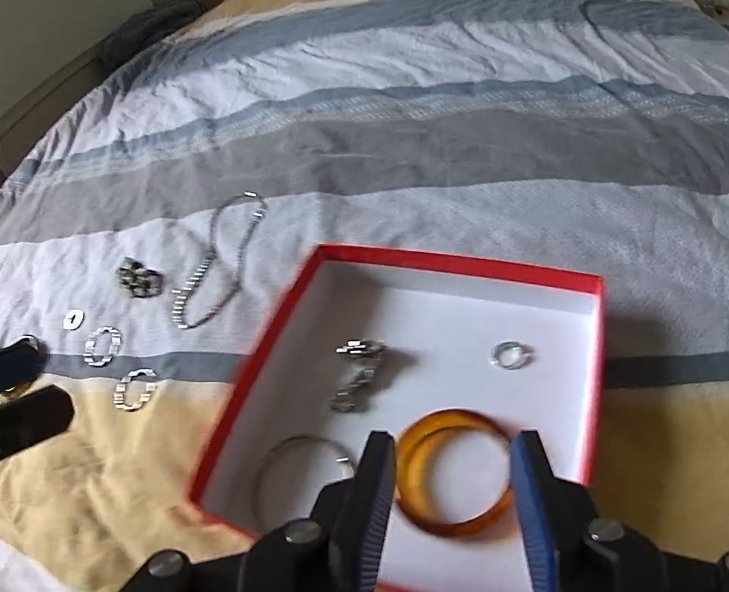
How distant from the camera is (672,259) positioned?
29.5 cm

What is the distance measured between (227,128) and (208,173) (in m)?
0.123

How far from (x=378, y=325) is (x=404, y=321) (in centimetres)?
1.9

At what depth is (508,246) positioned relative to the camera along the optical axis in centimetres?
34.2

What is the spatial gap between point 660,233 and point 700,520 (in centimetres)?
22.8

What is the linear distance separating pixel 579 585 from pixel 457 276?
25.9cm

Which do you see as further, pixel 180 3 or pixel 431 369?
pixel 180 3

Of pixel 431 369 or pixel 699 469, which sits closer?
pixel 699 469

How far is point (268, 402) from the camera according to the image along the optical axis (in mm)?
295

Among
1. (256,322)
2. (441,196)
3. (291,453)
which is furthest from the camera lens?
(441,196)

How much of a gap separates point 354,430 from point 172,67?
116.8cm

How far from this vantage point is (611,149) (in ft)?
1.316

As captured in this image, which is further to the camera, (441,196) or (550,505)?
(441,196)

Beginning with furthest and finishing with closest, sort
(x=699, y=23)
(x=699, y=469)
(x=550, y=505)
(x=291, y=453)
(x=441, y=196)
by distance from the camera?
(x=699, y=23) → (x=441, y=196) → (x=291, y=453) → (x=699, y=469) → (x=550, y=505)

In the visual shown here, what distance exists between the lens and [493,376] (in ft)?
0.905

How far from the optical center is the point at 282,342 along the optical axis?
1.023ft

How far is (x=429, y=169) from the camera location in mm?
432

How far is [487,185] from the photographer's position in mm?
395

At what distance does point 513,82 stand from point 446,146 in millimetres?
189

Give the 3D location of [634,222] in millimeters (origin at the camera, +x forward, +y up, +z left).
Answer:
(326, 63, -215)

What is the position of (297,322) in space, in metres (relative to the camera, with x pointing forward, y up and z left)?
(0.324, -0.018, 0.047)

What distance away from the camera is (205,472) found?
0.810 feet

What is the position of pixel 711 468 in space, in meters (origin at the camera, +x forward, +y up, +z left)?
(0.194, -0.097, -0.191)
